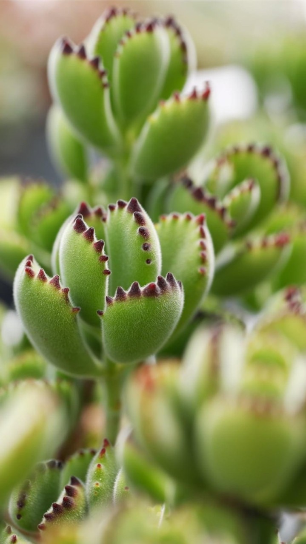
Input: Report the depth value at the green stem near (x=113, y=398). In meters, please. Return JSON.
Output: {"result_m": 0.306}
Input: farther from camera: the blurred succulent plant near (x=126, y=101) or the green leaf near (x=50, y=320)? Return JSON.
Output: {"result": "blurred succulent plant"}
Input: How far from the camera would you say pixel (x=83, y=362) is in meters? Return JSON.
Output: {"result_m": 0.286}
